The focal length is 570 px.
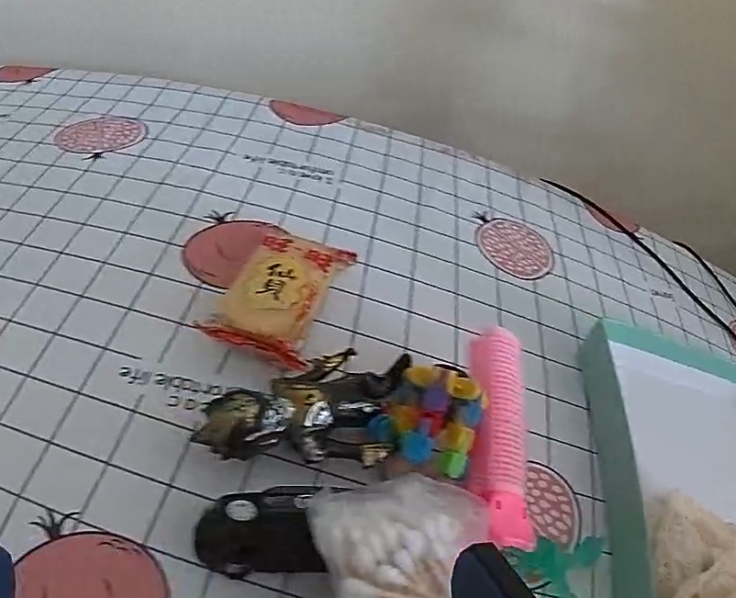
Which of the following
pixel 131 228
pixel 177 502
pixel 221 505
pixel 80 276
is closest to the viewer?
pixel 221 505

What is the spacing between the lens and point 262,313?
26.1cm

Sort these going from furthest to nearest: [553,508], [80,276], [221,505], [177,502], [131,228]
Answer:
[131,228] → [80,276] → [553,508] → [177,502] → [221,505]

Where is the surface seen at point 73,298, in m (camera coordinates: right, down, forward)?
(-0.155, -0.004, 0.272)

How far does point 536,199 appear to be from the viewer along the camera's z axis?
46.8 centimetres

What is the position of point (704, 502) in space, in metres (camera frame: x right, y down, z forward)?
(0.213, 0.107, 0.284)

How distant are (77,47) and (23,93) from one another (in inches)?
5.31

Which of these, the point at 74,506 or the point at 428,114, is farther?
the point at 428,114

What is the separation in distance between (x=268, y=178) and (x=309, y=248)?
110 millimetres

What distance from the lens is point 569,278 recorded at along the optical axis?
40.0 centimetres

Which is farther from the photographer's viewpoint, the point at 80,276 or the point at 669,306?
the point at 669,306

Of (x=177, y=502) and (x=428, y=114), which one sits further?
(x=428, y=114)

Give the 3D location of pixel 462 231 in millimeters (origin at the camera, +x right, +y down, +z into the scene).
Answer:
(69, -49, 403)

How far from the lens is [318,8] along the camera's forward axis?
49.8 centimetres

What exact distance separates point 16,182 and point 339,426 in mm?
286

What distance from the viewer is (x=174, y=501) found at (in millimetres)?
209

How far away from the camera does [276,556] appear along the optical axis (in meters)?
0.183

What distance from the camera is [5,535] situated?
0.175 metres

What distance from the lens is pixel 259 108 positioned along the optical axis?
0.466 metres

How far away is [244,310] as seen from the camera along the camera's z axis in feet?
0.856

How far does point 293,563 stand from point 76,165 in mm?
318

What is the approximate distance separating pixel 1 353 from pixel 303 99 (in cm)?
41.6

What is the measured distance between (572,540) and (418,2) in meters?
0.459
